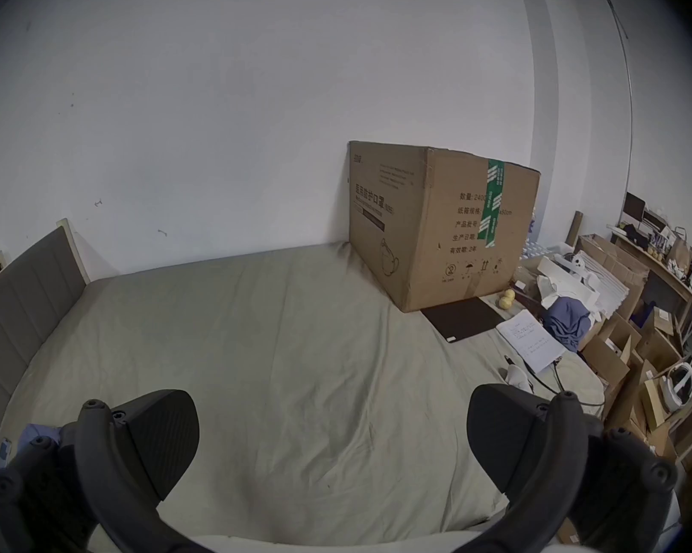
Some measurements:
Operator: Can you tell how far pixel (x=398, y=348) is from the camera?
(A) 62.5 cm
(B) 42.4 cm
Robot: A
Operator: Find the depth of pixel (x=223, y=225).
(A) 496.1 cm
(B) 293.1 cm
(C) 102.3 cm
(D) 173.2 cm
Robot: C
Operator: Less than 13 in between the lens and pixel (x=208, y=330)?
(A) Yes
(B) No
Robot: B
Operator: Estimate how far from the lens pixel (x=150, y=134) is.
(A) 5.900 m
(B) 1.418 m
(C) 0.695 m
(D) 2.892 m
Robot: C
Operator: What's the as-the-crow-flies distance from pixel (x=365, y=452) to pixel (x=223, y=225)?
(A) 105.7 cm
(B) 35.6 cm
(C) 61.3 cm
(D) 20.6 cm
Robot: A
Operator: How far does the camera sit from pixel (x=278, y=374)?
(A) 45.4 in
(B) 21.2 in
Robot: B
